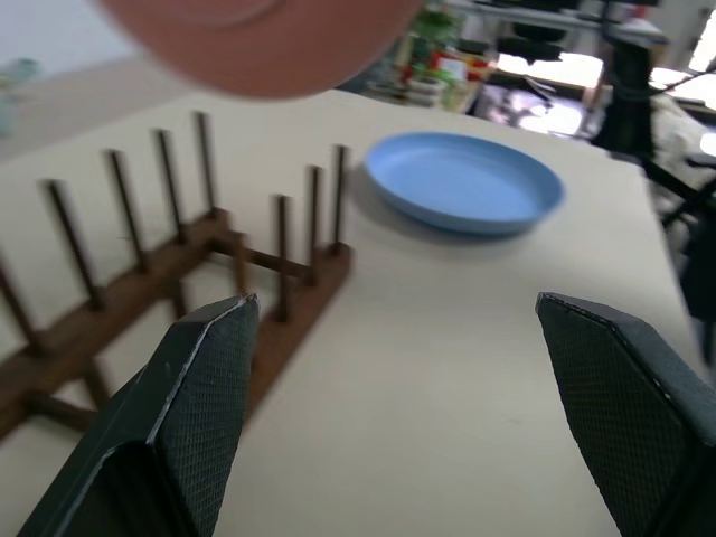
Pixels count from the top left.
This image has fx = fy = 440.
Point (99, 299) sits 24.2cm from the camera.
The camera's distance to point (210, 295) comes out to 29.5cm.
Between point (435, 82) and point (656, 231), the more distant from the lens is point (435, 82).
Checking point (21, 363) against point (678, 154), the one with less depth is point (21, 363).
The depth of point (57, 360) is 21.4cm.
